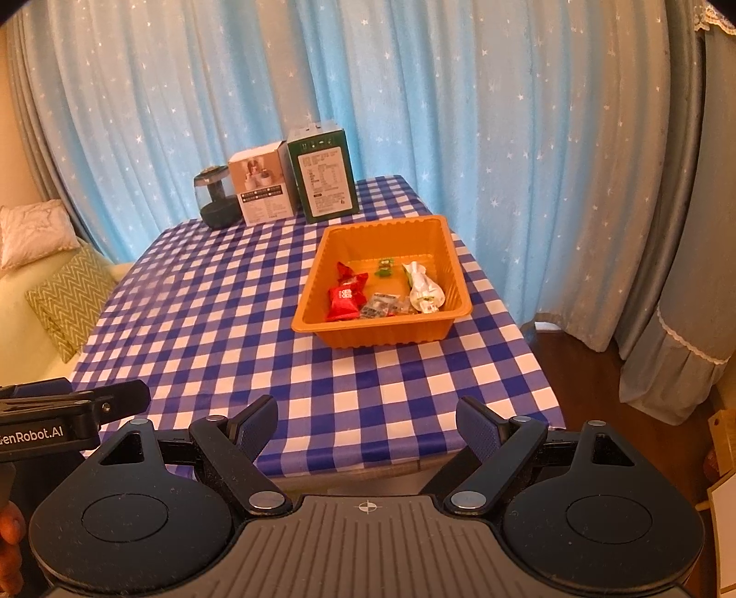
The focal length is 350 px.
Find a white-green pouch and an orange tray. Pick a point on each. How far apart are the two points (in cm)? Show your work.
White-green pouch: pixel (426, 290), depth ≈ 48.3 cm
Orange tray: pixel (343, 239), depth ≈ 60.4 cm
Difference across the image ≈ 16.1 cm
Depth difference = 60.4 − 48.3 = 12.1 cm
Distance = √(difference across the image² + depth difference²) = √(16.1² + 12.1²) = 20.1 cm
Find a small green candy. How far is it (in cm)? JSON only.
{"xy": [383, 267], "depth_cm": 57.5}
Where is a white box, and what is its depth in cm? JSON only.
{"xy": [262, 184], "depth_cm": 78.2}
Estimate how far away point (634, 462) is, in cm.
5.8
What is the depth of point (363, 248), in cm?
60.8
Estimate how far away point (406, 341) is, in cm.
44.3
